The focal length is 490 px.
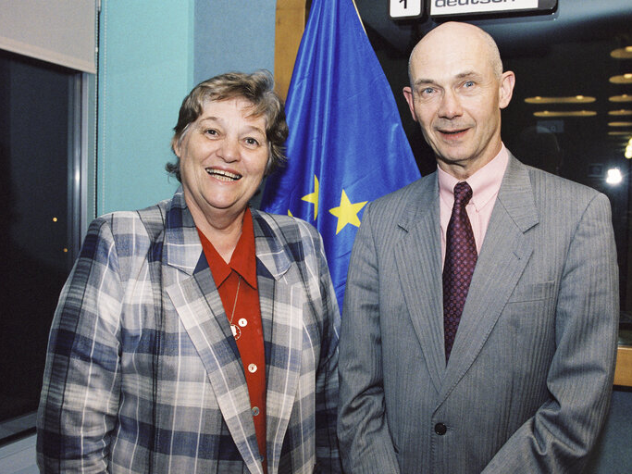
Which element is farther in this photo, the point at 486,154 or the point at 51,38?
the point at 51,38

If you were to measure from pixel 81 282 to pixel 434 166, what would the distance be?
183 cm

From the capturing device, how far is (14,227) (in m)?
2.36

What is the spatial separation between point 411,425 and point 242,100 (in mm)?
970

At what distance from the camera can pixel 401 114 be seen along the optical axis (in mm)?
2533

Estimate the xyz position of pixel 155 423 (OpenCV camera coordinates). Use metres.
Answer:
(-0.38, 0.44, 1.16)

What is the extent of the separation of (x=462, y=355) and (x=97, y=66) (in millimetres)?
2159

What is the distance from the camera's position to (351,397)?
1.22 metres

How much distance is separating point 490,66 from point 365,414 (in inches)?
36.8

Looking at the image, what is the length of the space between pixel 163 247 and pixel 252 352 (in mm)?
359

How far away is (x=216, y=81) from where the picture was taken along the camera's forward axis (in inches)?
53.8

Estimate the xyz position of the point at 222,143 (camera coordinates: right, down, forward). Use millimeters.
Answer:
(-259, -257, 1354)

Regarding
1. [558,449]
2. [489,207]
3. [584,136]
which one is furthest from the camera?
[584,136]

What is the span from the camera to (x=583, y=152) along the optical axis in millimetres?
2397

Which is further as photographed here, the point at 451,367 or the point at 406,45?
the point at 406,45

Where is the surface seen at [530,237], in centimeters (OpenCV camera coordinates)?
(50, 0, 114)

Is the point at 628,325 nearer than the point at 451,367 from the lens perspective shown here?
No

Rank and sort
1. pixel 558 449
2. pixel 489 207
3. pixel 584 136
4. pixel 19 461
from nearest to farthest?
1. pixel 558 449
2. pixel 489 207
3. pixel 19 461
4. pixel 584 136

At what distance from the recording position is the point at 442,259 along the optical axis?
1244 mm

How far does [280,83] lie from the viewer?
208cm

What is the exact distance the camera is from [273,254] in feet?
4.69

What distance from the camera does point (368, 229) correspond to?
4.39ft

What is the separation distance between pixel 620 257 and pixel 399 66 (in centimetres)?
145
